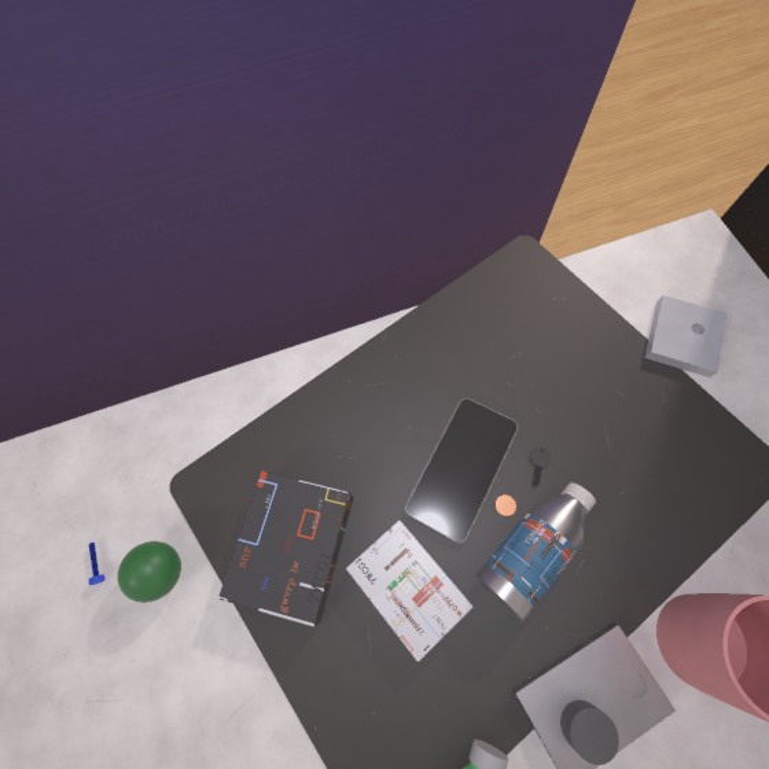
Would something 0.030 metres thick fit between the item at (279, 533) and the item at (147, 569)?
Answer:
yep
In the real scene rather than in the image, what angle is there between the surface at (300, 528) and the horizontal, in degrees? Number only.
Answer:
0
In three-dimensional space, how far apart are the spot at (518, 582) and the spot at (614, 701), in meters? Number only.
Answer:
0.135
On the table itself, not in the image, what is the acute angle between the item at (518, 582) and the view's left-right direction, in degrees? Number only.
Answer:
46
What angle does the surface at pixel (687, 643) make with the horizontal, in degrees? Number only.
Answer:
88
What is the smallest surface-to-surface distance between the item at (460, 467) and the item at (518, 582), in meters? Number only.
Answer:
0.030
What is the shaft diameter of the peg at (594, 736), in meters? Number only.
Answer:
0.039
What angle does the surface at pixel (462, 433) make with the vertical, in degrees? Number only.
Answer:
90
